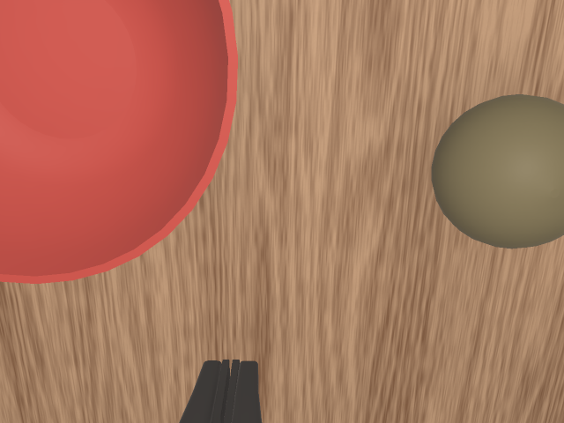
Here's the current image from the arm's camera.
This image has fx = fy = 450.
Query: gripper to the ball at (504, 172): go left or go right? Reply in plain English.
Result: Right, I think.
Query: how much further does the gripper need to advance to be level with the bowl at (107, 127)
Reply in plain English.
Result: 3.7in from the fingertips.
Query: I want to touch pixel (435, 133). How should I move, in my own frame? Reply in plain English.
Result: Should be 3.2in to the right, 1.9in up and 3.8in forward.
